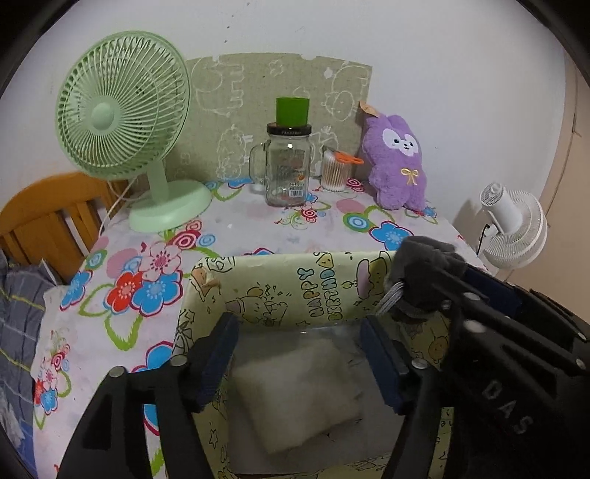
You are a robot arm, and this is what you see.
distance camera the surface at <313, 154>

Roughly 47.1 cm.

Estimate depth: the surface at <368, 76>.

It's roughly 35.2 cm from the lens.

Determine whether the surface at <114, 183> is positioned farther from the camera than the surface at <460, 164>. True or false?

false

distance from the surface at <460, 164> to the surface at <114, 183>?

About 92.7 cm, straight-line.

